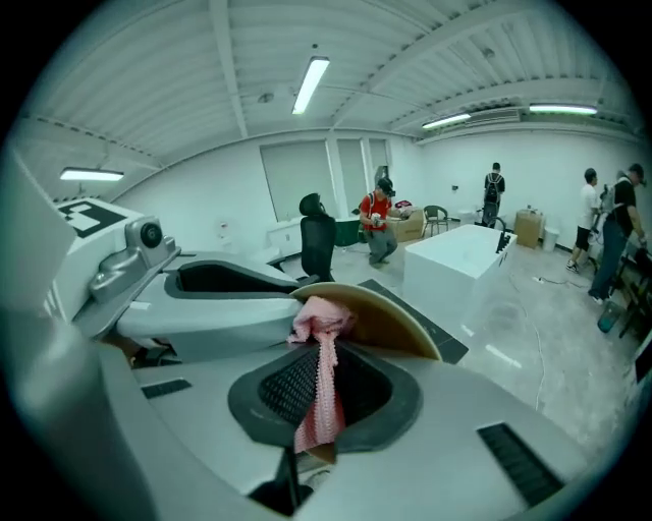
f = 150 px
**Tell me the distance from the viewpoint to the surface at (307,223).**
4.4 feet

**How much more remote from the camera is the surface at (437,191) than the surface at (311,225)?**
9.1 feet

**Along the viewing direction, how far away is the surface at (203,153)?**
7.3 feet

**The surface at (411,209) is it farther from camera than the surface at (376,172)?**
No

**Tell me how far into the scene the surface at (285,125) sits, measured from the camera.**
8.0 feet

